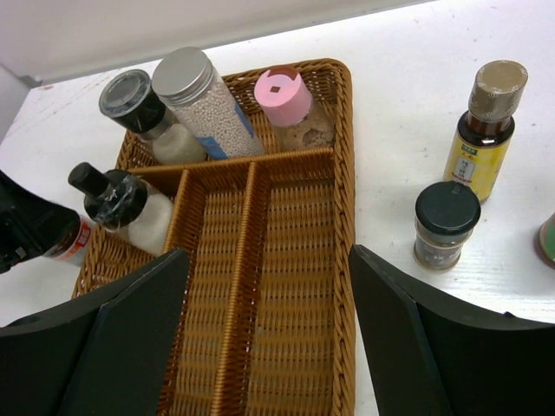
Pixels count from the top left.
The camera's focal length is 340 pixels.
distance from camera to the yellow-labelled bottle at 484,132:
24 cm.
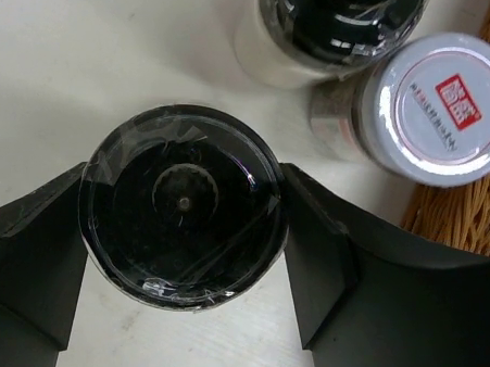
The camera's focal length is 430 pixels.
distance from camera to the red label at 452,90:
17 cm.
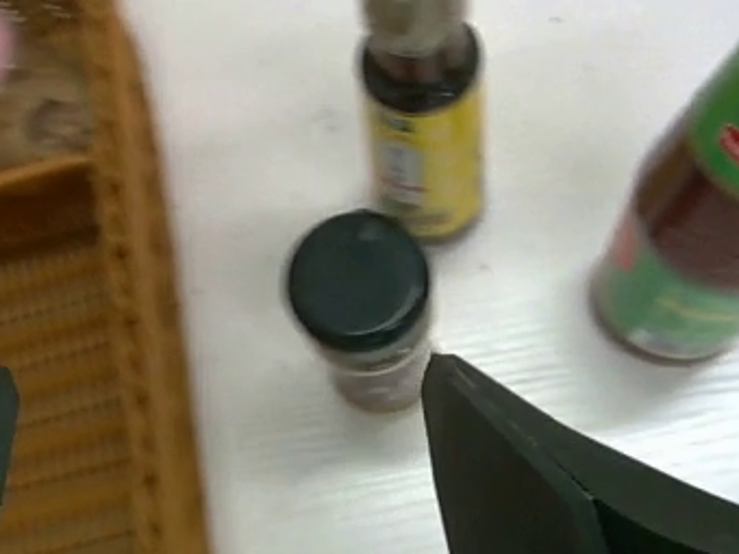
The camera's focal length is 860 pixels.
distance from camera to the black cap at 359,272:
23 cm.
